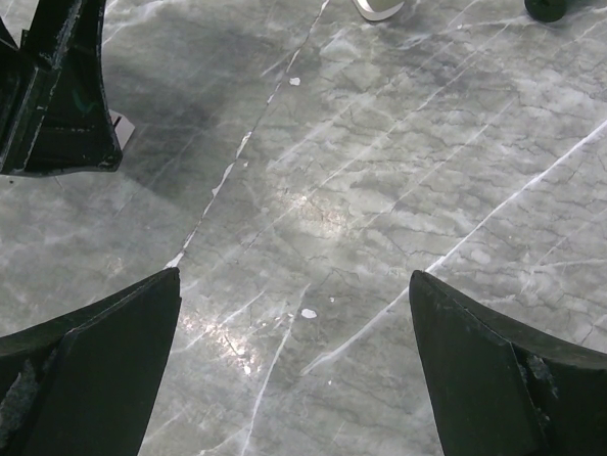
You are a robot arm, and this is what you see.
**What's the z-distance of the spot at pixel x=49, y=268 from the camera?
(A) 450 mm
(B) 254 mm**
(B) 254 mm

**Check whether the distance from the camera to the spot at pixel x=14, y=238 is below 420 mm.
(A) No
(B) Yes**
(B) Yes

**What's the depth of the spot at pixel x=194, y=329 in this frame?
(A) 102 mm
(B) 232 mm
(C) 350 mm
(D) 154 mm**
(B) 232 mm

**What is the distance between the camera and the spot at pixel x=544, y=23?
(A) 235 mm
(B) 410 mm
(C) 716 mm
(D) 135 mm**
(A) 235 mm

